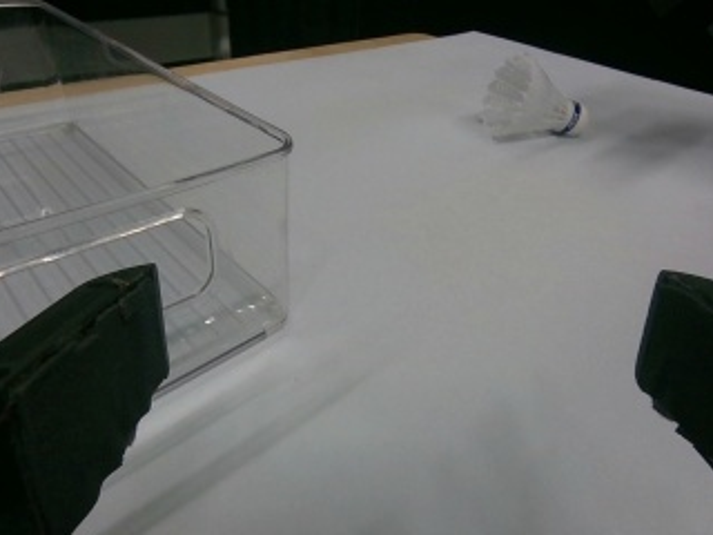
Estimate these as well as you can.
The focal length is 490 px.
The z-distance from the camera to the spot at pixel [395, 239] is 25.7 centimeters.
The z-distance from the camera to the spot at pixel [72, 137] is 32.0 centimeters.
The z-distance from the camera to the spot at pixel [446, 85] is 47.4 centimeters.
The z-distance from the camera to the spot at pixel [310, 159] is 32.5 centimeters.
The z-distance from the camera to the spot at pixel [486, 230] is 27.2 centimeters.
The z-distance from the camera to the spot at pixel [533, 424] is 17.2 centimeters.
